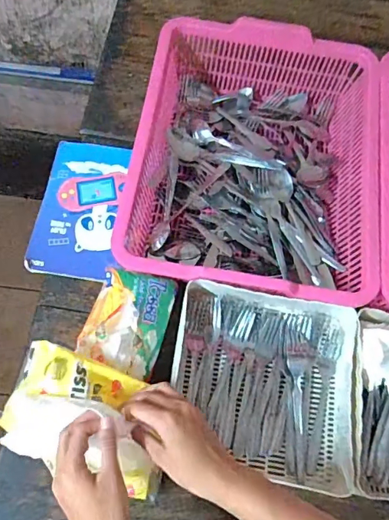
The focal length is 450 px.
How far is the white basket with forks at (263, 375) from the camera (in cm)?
55.0
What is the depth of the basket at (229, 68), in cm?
62.2
